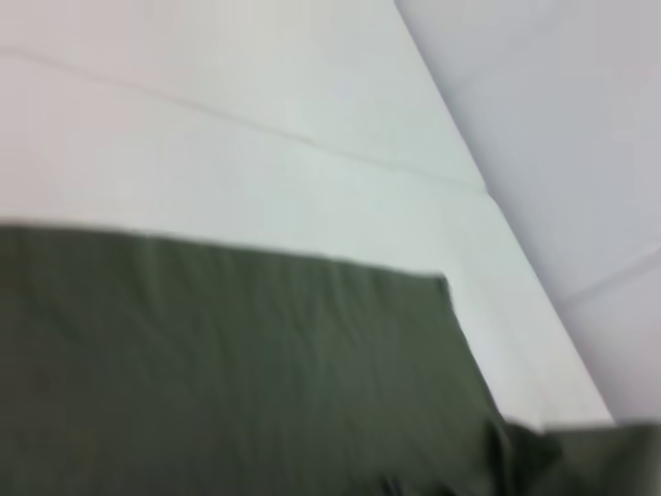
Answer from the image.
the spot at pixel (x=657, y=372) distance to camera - 862 mm
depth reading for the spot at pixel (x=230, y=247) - 448 mm
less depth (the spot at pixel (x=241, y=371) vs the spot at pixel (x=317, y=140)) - the spot at pixel (x=241, y=371)
